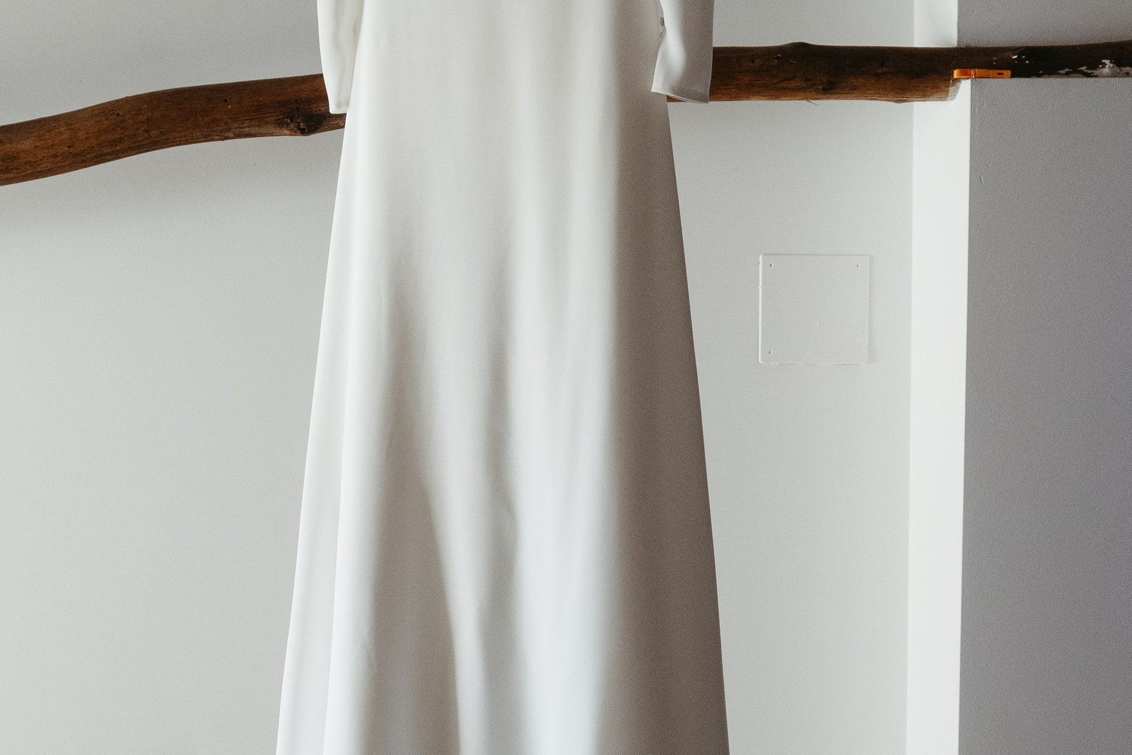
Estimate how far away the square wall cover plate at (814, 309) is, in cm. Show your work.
Edges: (813, 254), (813, 364)
True size ≈ 14.5 cm
Apparent size = 364 - 254 = 110 px
Focal length ≈ 1650 px
Depth = focal length · true size / apparent size = 1650 · 14.5 / 110 = 217.5 cm
